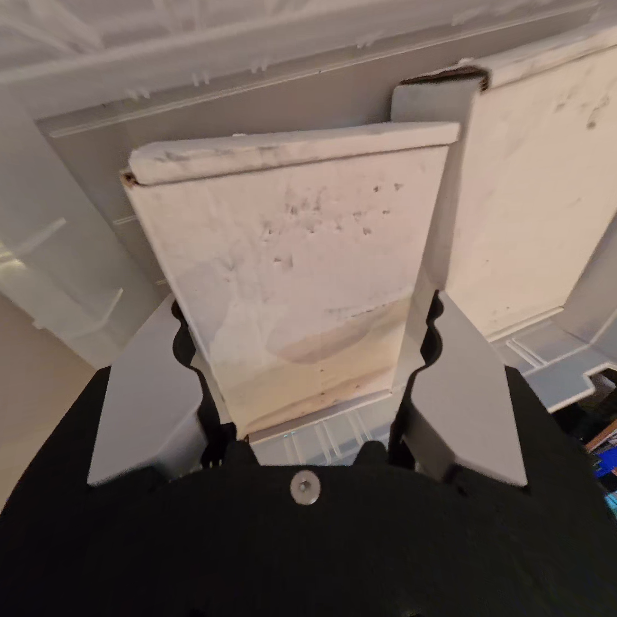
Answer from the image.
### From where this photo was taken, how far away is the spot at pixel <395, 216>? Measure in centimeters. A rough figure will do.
10

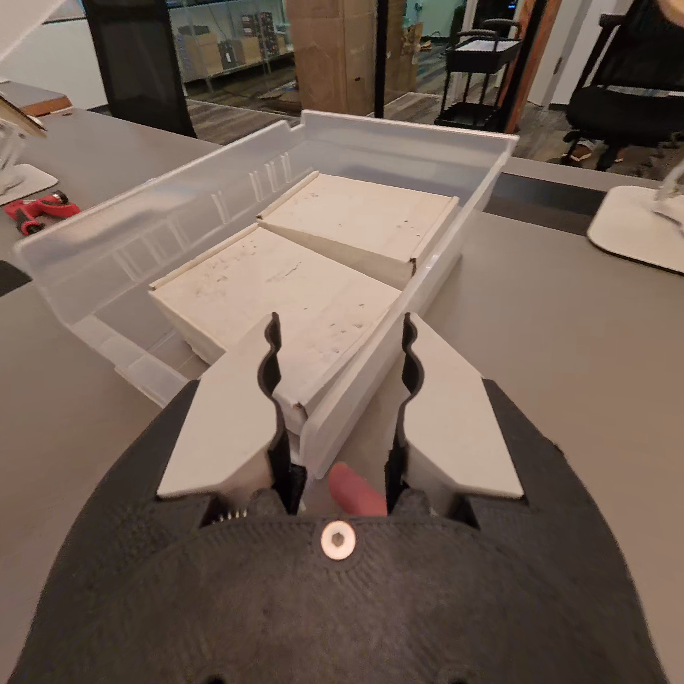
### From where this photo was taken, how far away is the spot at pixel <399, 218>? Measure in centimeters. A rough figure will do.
23

